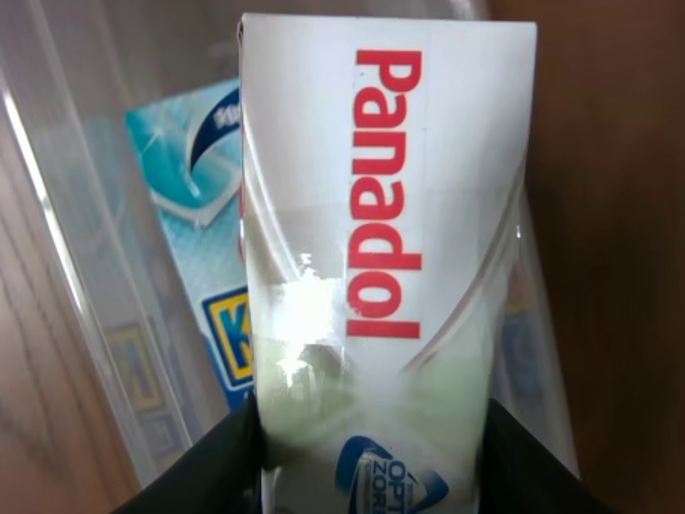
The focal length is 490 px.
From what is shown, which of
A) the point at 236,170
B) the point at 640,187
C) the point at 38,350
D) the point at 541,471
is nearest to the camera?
the point at 541,471

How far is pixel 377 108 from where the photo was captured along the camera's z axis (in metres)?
0.082

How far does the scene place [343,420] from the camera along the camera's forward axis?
0.083 meters

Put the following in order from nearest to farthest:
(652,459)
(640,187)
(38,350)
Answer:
1. (38,350)
2. (640,187)
3. (652,459)

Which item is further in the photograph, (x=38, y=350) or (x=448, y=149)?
(x=38, y=350)

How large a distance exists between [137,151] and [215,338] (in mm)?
86

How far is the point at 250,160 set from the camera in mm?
85

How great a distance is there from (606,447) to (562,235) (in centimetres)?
13.2

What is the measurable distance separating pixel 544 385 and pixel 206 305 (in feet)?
0.621

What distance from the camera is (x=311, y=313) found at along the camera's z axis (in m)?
0.083

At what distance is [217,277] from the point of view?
21.6 centimetres

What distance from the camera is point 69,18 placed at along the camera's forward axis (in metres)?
0.219

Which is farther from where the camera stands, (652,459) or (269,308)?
(652,459)

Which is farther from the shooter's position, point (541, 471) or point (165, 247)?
point (165, 247)

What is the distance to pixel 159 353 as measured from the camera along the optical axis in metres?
0.241

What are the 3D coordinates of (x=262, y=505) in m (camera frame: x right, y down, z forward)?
(-0.014, 0.045, 0.088)

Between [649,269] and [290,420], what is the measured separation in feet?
0.864

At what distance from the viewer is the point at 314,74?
83mm

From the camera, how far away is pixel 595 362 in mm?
273

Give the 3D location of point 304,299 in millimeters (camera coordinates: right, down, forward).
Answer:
(-6, 7, 83)

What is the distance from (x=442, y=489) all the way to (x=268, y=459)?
0.102 ft

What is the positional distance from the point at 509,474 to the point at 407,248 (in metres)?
0.038

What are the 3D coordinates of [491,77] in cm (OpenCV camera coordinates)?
(2.6, -3.1, 8.3)
